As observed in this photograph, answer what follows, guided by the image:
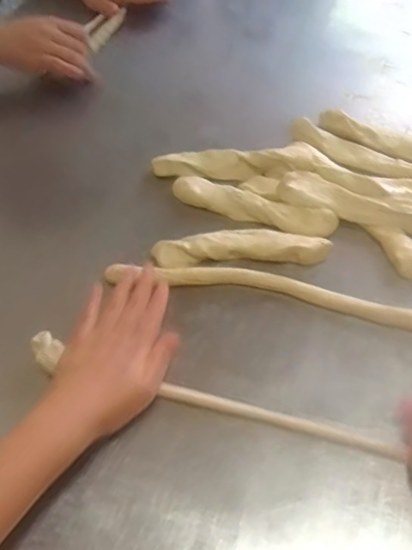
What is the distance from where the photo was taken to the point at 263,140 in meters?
0.743

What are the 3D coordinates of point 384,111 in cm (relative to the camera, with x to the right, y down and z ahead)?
(24.6, -22.4, 75.1)

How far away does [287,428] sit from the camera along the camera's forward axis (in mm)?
487

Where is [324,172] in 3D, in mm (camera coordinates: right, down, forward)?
(138, -119, 642)

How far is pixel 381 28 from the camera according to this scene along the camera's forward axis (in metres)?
0.874

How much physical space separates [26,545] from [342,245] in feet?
1.323

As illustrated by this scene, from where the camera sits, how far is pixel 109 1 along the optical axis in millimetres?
896

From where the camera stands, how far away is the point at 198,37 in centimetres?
87.9

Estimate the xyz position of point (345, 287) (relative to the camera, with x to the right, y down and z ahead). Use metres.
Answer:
(0.150, 0.013, 0.597)

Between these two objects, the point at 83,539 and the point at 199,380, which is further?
the point at 199,380

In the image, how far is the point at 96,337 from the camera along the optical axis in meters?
0.531

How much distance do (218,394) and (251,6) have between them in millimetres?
713

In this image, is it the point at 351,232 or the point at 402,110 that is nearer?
the point at 351,232

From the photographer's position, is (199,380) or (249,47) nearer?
(199,380)

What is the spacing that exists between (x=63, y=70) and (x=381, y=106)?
0.442 metres

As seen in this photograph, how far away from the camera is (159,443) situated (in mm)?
495

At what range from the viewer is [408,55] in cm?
82.2

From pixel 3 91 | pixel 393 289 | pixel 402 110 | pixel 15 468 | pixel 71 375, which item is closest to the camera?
pixel 15 468

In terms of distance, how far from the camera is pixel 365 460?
1.534ft

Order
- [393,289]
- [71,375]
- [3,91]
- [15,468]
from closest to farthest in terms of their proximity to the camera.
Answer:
1. [15,468]
2. [71,375]
3. [393,289]
4. [3,91]

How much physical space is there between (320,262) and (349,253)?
0.038 m

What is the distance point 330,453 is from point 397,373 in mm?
100

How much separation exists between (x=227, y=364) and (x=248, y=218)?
18.1 cm
